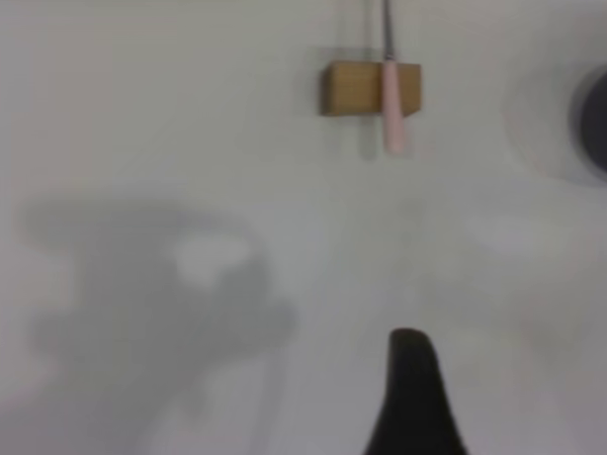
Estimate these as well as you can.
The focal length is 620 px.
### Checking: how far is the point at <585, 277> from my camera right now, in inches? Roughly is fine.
18 in

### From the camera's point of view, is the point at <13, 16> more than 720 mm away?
no

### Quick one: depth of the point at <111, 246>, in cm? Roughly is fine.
39 cm

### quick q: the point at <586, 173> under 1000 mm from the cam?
yes

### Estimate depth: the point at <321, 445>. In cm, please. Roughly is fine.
41 cm

